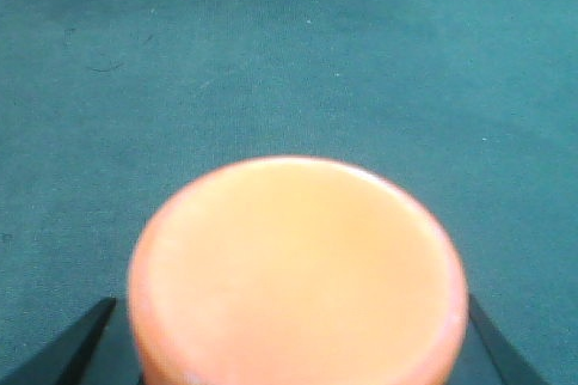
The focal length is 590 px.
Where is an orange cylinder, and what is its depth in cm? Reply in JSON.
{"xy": [297, 264], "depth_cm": 8.5}
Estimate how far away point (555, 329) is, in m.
0.431
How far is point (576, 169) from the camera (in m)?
0.561
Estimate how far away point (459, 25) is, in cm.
74.8
